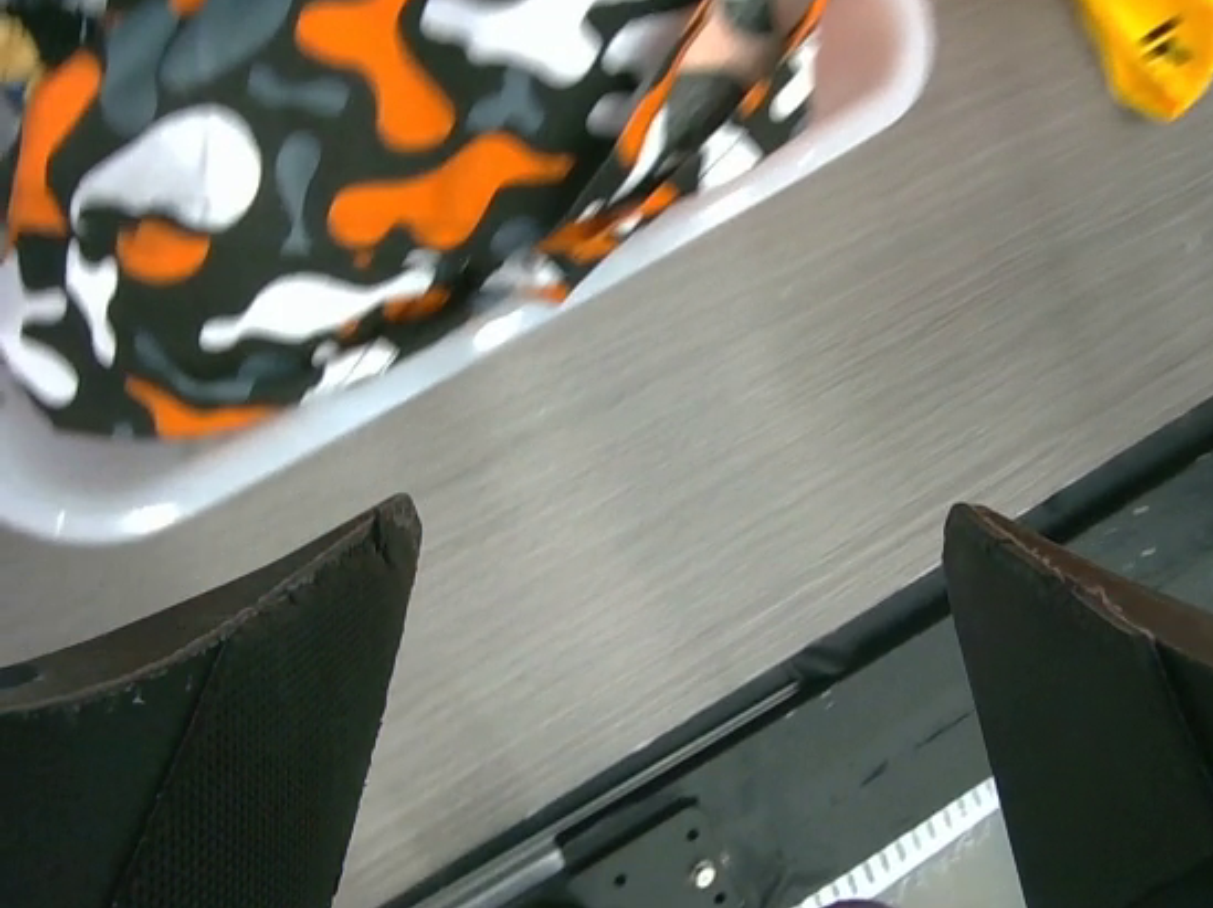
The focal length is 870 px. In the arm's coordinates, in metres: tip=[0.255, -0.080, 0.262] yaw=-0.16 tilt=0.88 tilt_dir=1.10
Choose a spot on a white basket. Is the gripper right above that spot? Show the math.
White basket: pixel (71, 489)
Going straight down, the gripper lands at: (493, 417)
Gap right in the picture ≈ -0.129 m
Gap up in the picture ≈ -0.010 m
Picture right, in the arm's axes = (cos(yaw), sin(yaw)) = (cos(-0.16), sin(-0.16)) = (0.987, -0.159)
Picture up, in the arm's axes = (-sin(yaw), cos(yaw)) = (0.159, 0.987)
Move = gap right × picture right + gap up × picture up = -0.129 × (0.987, -0.159) + (-0.010) × (0.159, 0.987) = (-0.129, 0.011) m
Goal = tip + move = (0.255, -0.080) + (-0.129, 0.011) = (0.126, -0.069) m
Distance to move = √((-0.129)² + 0.011²) = 0.129 m
Lined up (within 0.02 m)? 0.129 ≥ 0.02, so no
